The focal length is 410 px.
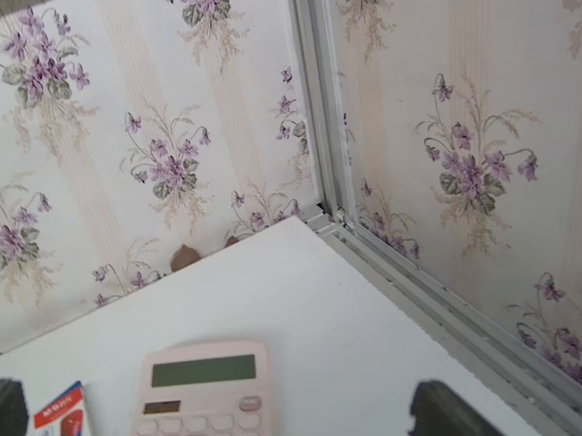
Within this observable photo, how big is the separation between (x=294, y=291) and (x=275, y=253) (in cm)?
7.1

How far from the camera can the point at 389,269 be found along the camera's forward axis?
0.564m

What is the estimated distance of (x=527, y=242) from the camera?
416 millimetres

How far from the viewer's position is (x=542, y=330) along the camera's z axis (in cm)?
44.2

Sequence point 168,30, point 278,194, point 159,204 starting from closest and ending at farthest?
1. point 168,30
2. point 159,204
3. point 278,194

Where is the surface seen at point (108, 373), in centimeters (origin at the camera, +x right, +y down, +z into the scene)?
(-19.4, 15.3, 41.7)

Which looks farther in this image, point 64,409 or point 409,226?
point 409,226

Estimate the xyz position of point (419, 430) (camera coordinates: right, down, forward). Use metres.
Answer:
(0.031, 0.050, 0.119)

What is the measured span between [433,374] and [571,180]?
177 millimetres

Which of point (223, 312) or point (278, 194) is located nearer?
point (223, 312)

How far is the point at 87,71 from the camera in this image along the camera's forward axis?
423 mm

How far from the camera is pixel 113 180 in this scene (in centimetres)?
48.8

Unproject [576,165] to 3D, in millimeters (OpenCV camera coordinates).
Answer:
(206, -40, 350)

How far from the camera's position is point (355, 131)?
566 mm

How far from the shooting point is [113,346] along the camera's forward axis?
44.4 cm

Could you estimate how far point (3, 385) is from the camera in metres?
0.087

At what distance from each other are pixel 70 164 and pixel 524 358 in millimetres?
513

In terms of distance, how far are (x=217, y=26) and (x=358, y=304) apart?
13.49 inches

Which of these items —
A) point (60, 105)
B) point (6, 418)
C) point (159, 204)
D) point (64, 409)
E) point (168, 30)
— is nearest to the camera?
point (6, 418)

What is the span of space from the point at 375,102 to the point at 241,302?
271 mm

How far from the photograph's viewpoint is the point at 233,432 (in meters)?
0.329

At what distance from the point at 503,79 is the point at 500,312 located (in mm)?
224
